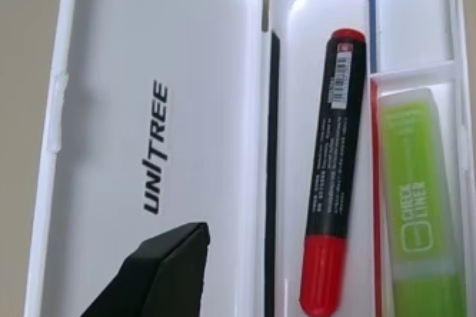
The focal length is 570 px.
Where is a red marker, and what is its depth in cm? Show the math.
Location: (335, 173)
Endpoints: (311, 172), (354, 176)
Apparent size = sqrt((354 - 311)^2 + (176 - 172)^2) = 43 px
Physical size ≈ 1.8 cm
Depth = focal length * physical size / apparent size = 570 * 1.8 / 43 = 23.9 cm
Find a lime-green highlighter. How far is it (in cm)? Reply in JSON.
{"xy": [423, 223], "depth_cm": 22.5}
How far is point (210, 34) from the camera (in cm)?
24.9
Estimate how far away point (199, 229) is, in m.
0.121
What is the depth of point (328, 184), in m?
0.234
